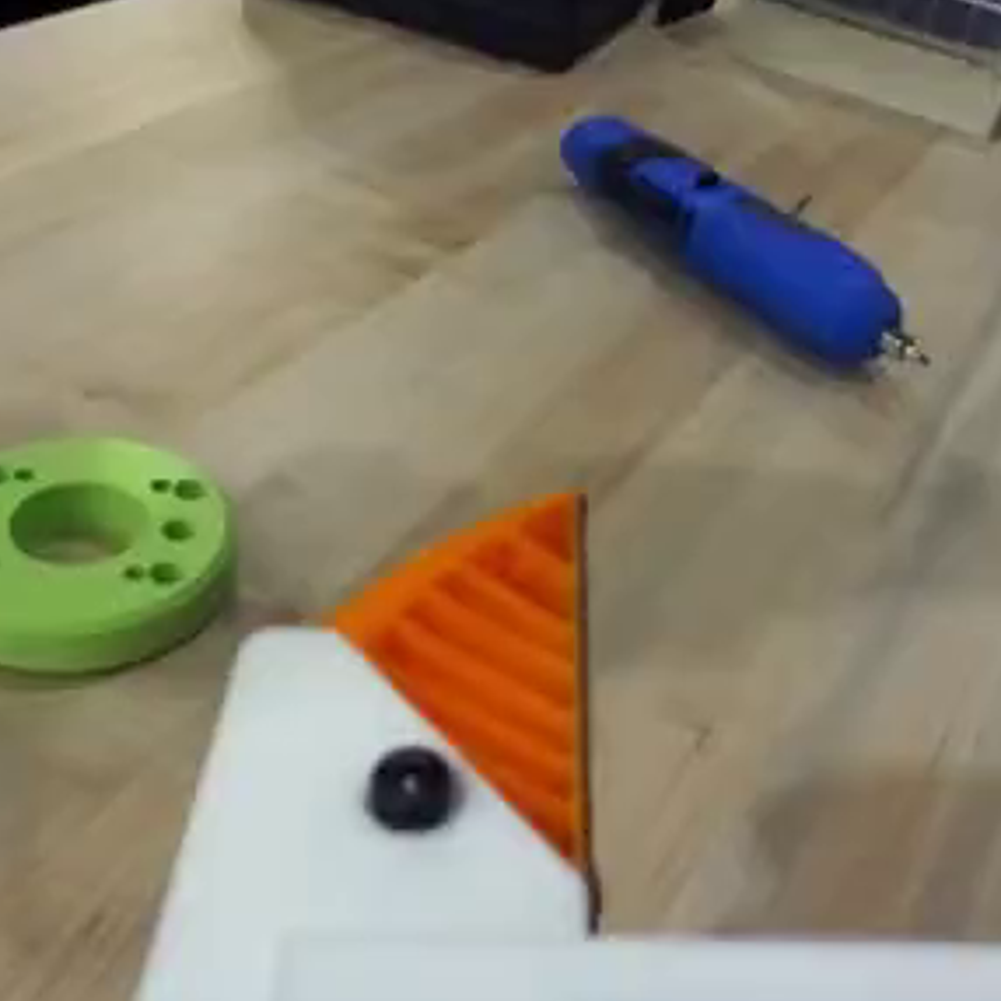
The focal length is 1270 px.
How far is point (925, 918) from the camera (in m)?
0.34
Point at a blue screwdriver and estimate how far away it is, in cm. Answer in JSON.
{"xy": [778, 267], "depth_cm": 54.7}
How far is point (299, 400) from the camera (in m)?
0.47
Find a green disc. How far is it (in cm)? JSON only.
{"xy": [71, 544], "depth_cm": 39.1}
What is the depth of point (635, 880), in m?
0.33
